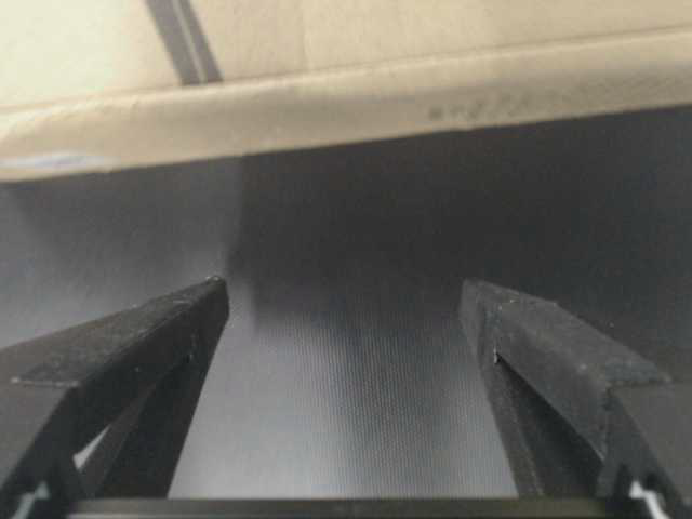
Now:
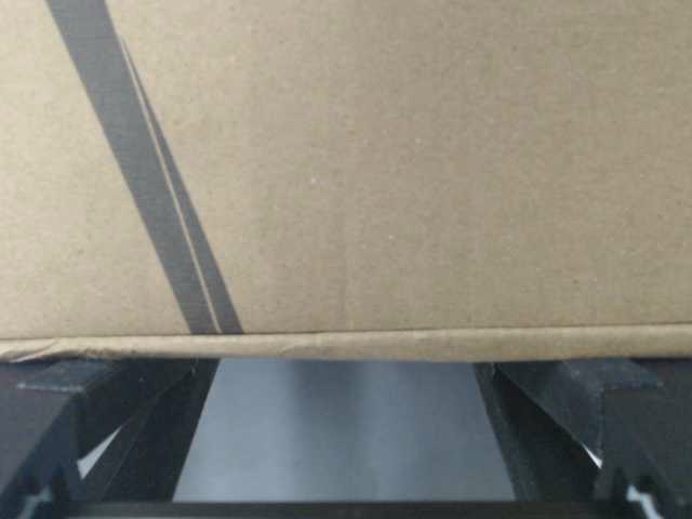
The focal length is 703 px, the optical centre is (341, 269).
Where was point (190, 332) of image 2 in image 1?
moved
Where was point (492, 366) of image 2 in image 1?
on the gripper
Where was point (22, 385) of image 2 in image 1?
on the gripper
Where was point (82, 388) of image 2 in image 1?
on the gripper
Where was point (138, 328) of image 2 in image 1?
moved
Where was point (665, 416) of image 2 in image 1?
on the gripper
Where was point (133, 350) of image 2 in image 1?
moved
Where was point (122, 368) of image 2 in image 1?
on the gripper
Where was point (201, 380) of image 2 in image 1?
on the gripper
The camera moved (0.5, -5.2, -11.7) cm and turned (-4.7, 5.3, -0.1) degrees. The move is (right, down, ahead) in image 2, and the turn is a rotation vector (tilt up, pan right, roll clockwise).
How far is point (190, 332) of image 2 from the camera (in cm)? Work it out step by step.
Match in image 1: it moved, so can't triangulate
Depth ≈ 9.7 cm
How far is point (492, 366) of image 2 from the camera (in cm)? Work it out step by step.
Match in image 1: it moves with the camera, so can't triangulate
Depth ≈ 13.5 cm
